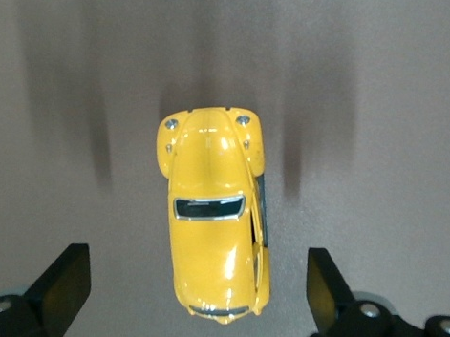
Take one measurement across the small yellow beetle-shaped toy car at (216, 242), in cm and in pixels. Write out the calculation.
Physical size ~ 9.4 cm
Opposite edges: (207, 109), (222, 322)
Size in pixels = sqrt((222 - 207)**2 + (322 - 109)**2) = 214 px
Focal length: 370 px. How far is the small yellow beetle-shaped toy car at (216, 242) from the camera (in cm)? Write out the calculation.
Distance = focal length * physical size / size in pixels = 370 * 9.4 / 214 = 16.3 cm
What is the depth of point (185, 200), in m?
0.15
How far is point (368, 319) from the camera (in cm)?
10.1
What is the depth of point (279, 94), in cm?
17.4
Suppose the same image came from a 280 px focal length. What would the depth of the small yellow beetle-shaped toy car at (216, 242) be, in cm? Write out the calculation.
Distance = focal length * physical size / size in pixels = 280 * 9.4 / 214 = 12.3 cm
